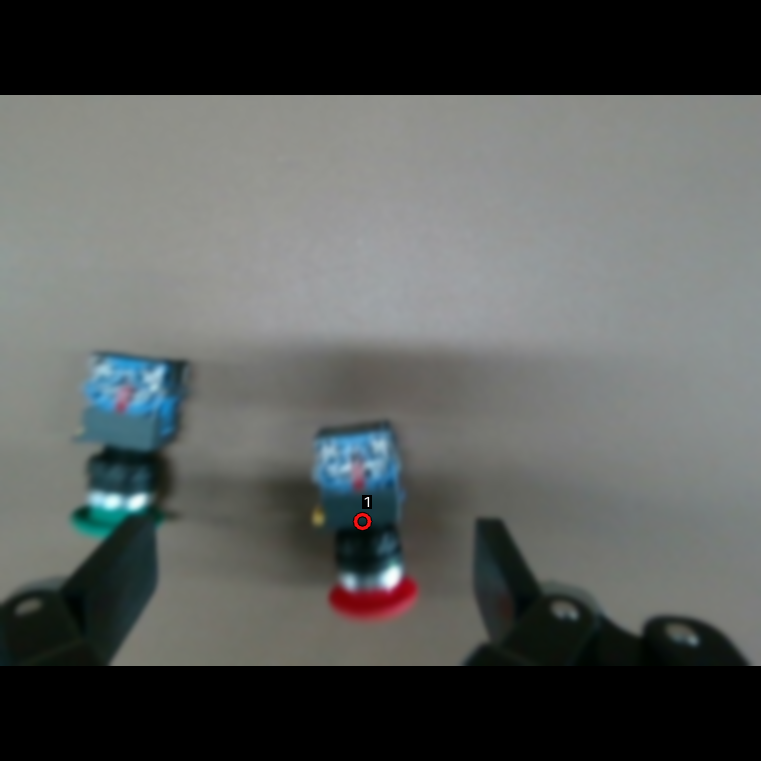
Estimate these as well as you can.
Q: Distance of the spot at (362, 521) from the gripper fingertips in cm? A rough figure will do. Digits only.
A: 7
